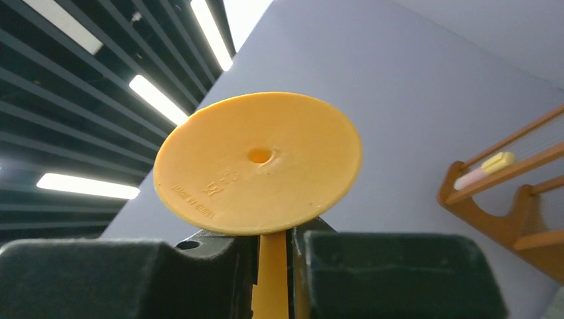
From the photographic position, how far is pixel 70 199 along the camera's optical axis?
7.730 feet

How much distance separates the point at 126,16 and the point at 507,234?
7.647ft

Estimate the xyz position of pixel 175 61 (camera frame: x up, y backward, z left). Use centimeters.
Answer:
(85.4, -253.5, 98.8)

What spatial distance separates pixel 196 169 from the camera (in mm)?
102

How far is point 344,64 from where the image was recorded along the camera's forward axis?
69.5cm

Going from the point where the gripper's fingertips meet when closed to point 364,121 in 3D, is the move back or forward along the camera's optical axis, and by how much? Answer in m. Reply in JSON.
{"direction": "forward", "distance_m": 0.520}

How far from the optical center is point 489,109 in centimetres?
64.5

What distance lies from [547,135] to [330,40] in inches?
18.86

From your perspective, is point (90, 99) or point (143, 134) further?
point (143, 134)

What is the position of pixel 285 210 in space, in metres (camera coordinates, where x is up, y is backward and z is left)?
(-0.016, -0.091, 0.000)

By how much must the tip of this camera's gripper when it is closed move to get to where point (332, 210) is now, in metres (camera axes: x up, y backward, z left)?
(-0.098, -0.498, -0.108)

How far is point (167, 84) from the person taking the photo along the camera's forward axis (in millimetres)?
2619

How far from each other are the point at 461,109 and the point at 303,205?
2.277 ft

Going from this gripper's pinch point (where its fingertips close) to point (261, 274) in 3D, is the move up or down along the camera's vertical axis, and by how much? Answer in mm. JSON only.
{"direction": "down", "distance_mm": 25}

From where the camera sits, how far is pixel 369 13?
707 millimetres

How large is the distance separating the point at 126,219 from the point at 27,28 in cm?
154.0

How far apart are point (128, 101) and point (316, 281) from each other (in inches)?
106.60

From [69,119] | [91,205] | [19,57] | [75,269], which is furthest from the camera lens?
[91,205]

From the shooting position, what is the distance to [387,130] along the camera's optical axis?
0.661 metres

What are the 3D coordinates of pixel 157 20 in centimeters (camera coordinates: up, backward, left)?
(103.1, -214.8, 97.5)

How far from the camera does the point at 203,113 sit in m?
0.119

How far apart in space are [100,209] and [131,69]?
1396 mm

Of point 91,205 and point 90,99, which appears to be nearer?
point 90,99

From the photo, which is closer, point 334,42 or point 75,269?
point 75,269

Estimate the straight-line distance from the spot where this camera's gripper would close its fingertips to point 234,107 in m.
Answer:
0.051

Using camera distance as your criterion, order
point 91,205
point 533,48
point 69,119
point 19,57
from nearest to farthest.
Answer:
point 533,48
point 19,57
point 69,119
point 91,205

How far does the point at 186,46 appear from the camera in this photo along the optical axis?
8.319 feet
